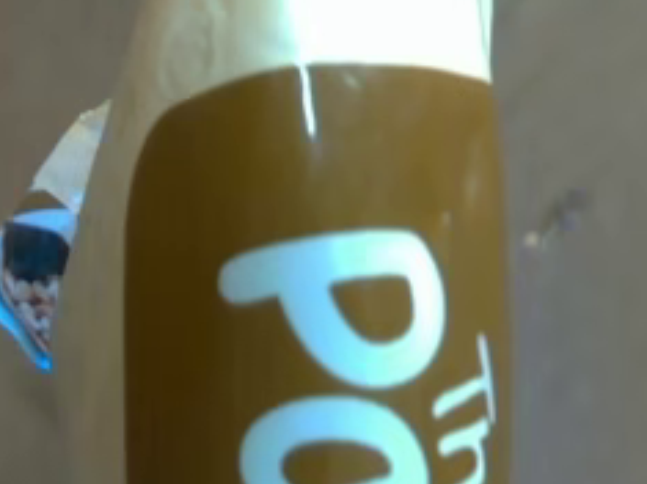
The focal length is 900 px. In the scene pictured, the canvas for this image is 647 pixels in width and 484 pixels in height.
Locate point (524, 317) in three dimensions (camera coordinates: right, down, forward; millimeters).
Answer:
(54, 20, 236)

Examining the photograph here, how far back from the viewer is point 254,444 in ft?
0.195

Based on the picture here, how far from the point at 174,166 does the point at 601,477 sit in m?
0.207

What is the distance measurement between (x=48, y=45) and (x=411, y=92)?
0.228m

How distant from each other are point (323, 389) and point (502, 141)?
17.8cm

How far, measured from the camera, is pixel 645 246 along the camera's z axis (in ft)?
0.728

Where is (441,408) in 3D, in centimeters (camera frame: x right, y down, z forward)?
(0.8, 1.2, 6.2)

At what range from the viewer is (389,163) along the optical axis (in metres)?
0.062

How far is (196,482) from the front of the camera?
6.0 cm

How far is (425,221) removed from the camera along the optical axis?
6.3cm

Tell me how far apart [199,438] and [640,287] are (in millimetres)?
186

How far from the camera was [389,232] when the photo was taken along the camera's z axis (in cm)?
6.1

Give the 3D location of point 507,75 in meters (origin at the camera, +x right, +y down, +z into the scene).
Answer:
(0.047, -0.042, 0.224)

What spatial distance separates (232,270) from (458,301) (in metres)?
0.016

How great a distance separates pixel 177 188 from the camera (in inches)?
2.48

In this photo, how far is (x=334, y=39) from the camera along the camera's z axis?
62 millimetres

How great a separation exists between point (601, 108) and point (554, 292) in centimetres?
4.9

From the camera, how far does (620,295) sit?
0.743ft
